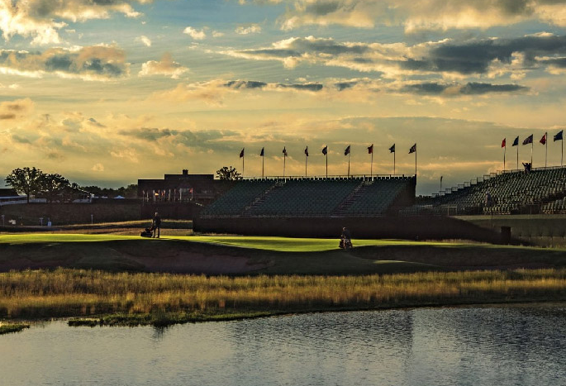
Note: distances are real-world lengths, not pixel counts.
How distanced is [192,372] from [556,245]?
59.0m

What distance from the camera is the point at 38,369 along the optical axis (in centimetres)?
2636

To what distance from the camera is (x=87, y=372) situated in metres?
25.9

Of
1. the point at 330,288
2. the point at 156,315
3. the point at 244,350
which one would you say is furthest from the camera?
the point at 330,288

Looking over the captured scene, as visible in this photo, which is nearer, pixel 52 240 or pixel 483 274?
pixel 483 274

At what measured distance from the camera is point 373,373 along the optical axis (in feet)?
83.8

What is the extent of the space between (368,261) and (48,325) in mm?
26486

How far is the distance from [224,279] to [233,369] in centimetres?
2311

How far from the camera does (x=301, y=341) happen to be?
30.9 metres

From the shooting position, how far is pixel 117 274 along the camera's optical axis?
170ft

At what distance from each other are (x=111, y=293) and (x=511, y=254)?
105ft

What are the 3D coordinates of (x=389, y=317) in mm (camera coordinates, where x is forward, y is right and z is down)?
(37102, 4742, 5552)

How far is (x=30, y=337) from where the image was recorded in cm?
3200

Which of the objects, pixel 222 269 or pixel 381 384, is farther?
pixel 222 269

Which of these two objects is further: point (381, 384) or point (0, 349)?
point (0, 349)

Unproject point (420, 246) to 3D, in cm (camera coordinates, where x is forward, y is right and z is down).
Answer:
(6599, 1093, 425)

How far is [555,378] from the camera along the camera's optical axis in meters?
24.8

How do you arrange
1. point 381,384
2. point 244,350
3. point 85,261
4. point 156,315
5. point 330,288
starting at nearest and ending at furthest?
point 381,384, point 244,350, point 156,315, point 330,288, point 85,261

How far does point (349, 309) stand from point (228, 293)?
6.84 m

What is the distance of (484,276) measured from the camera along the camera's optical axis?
167 ft

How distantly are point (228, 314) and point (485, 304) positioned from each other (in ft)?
43.7

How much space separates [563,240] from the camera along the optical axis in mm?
77387

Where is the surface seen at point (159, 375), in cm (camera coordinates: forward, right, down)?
(2541, -376, 557)
